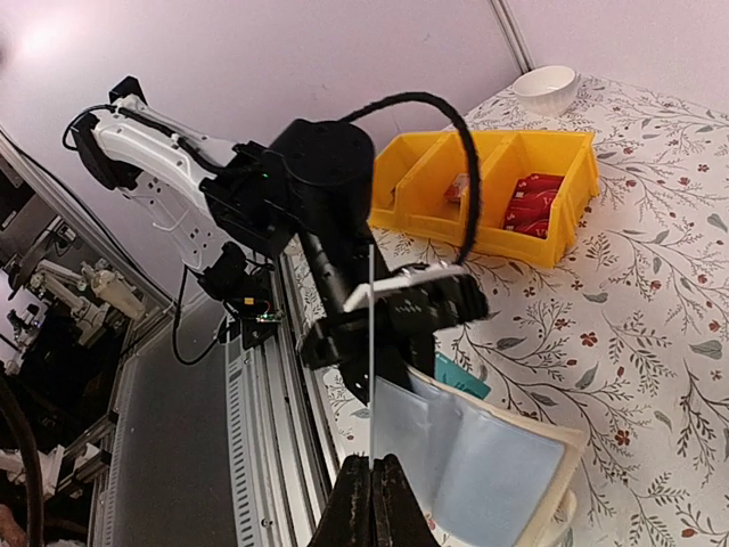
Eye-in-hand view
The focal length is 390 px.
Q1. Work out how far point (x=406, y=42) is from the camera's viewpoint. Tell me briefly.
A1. About 28.1 in.

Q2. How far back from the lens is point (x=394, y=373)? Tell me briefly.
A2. Approximately 9.3 in.

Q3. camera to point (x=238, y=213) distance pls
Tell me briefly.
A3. 11.5 in or so.

